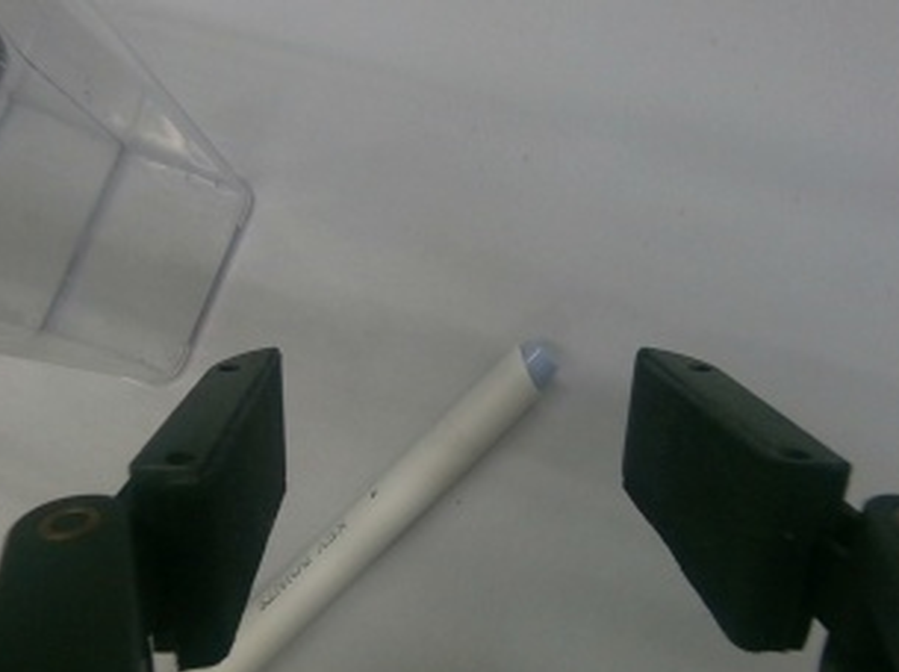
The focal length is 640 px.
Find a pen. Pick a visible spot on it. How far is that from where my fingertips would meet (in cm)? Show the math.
Where the fingertips would meet: pixel (439, 390), depth ≈ 11.2 cm
Pen: pixel (414, 487), depth ≈ 14.9 cm
Forward = object depth − fingertip depth = 14.9 − 11.2 = 3.7 cm
Right of the fingertips ≈ -0.3 cm
Down from the fingertips ≈ 2.5 cm
Distance = √(forward² + right² + down²) = √(3.7² + (-0.3)² + 2.5²) = 4.5 cm
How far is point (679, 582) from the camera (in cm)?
14.8
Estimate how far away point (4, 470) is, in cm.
17.4
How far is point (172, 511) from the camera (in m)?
0.066
